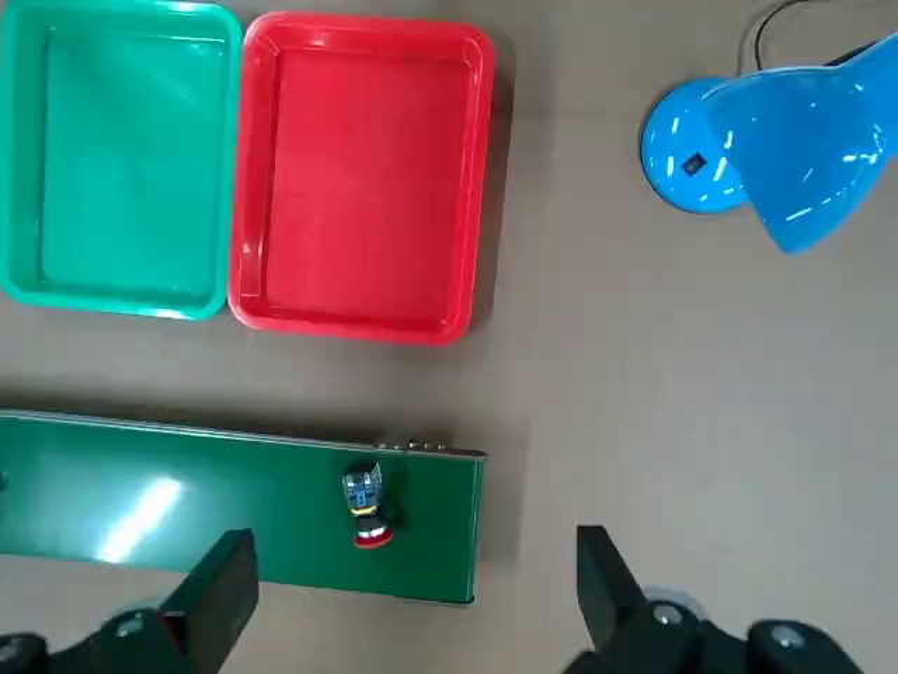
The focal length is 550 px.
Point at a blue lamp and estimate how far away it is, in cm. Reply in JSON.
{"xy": [790, 141], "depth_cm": 28.4}
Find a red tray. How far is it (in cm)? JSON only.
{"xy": [366, 111], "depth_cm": 59.1}
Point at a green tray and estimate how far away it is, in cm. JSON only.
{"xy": [98, 490], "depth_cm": 57.1}
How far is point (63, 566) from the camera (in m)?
0.65
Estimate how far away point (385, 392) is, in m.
0.61
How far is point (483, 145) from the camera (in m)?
0.56
